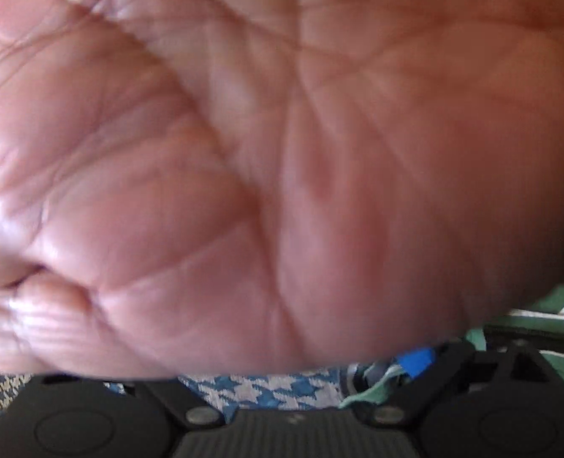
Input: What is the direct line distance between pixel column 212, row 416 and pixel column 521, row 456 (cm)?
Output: Around 7 centimetres.
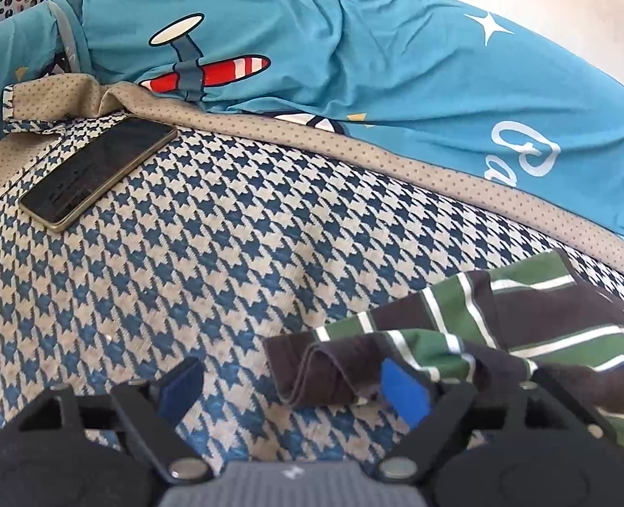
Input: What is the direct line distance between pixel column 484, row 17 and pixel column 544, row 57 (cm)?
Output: Around 7 centimetres.
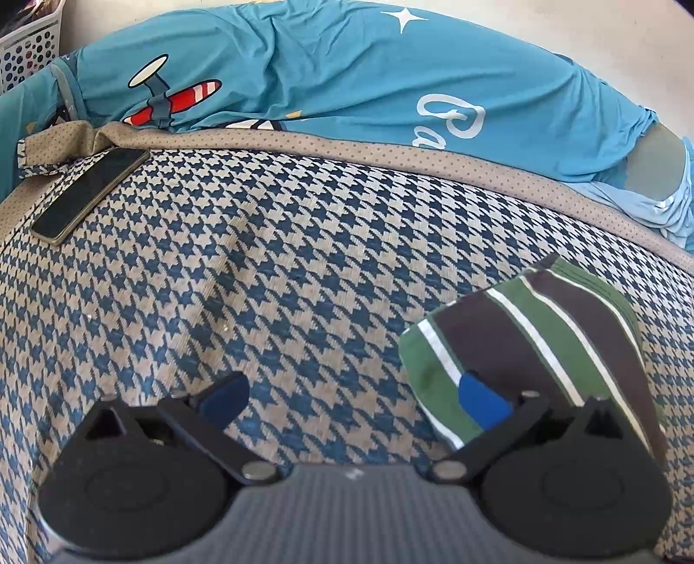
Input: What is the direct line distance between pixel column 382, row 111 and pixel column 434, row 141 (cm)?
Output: Around 7 centimetres.
